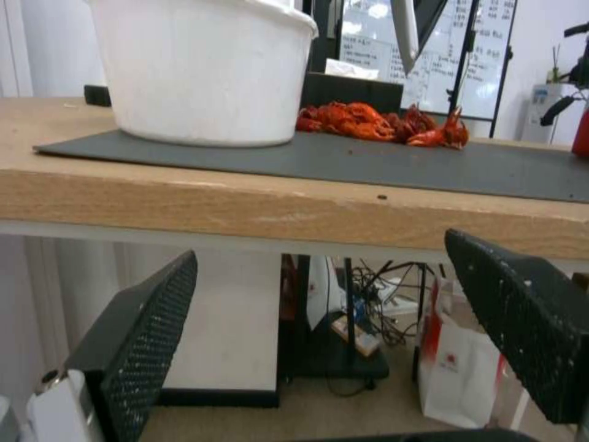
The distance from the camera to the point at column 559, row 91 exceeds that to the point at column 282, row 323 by 125.9 cm.
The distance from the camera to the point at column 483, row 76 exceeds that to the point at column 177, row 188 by 230.3 cm.
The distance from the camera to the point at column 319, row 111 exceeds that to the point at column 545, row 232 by 27.7 cm.
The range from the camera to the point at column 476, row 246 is 10.0 cm.
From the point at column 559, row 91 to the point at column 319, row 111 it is 309.3 cm.
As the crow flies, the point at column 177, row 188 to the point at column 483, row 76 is 297.7 cm.
